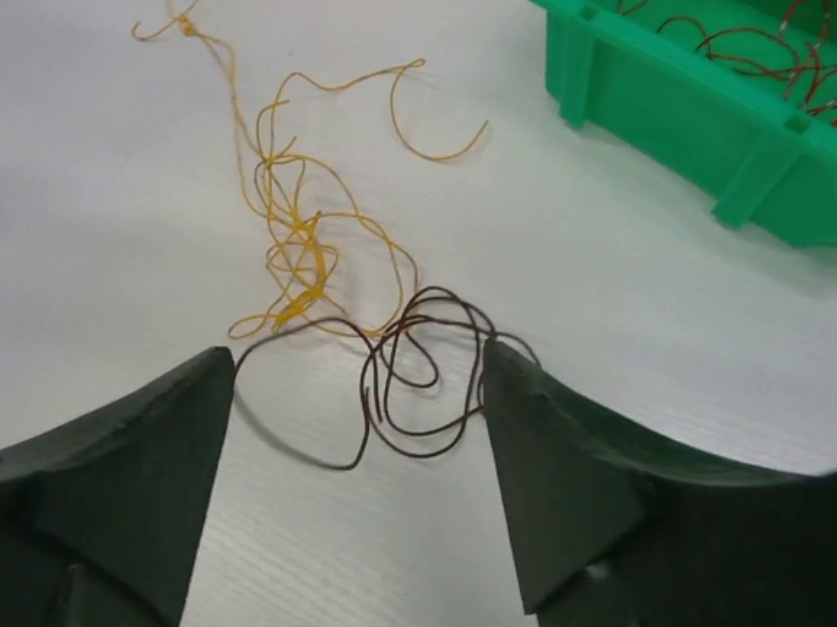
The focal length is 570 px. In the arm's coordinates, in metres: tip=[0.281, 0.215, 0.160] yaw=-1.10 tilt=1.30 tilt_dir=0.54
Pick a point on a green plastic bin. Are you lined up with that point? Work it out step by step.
Green plastic bin: at (713, 123)
Spot straight below the gripper: (442, 436)
Error right in the picture ~ 0.126 m
Error up in the picture ~ 0.107 m
Picture right, in the arm's axes = (cos(yaw), sin(yaw)) = (cos(-1.10), sin(-1.10)) = (0.454, -0.891)
Picture up, in the arm's axes = (-sin(yaw), cos(yaw)) = (0.891, 0.454)
Move = error right * picture right + error up * picture up = 0.126 * (0.454, -0.891) + 0.107 * (0.891, 0.454) = (0.153, -0.064) m
Target = tip + move = (0.281, 0.215) + (0.153, -0.064) = (0.434, 0.151) m
Distance to move = sqrt(0.153**2 + (-0.064)**2) = 0.166 m
Lined up (within 0.02 m)? 0.166 >= 0.02, so no
